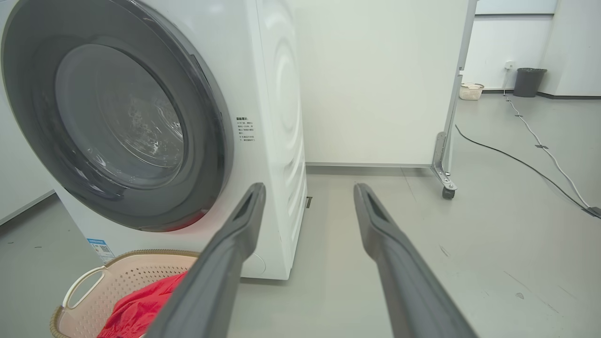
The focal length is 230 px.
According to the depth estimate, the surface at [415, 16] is 71.3 cm from the camera.
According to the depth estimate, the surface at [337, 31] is 78.5 cm from the camera.
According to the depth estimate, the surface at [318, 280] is 62.5 cm from the camera.
